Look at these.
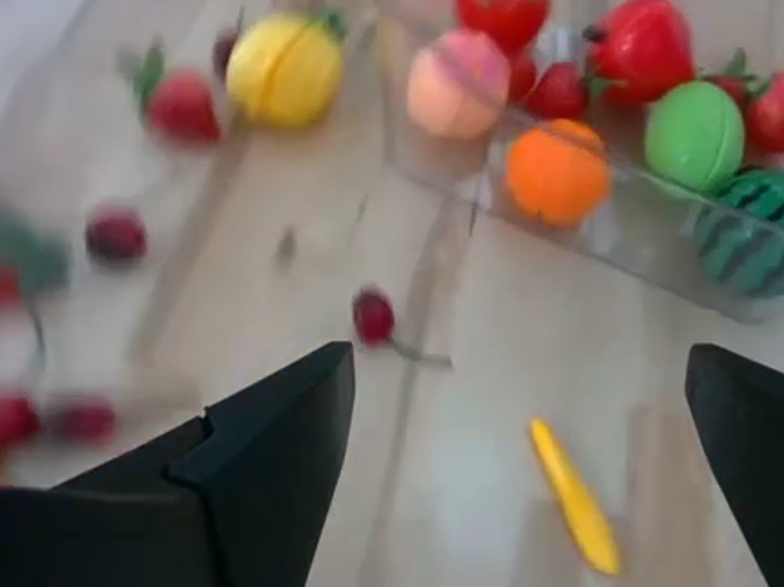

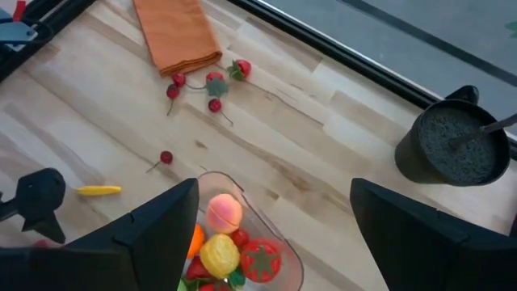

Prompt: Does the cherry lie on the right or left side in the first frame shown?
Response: left

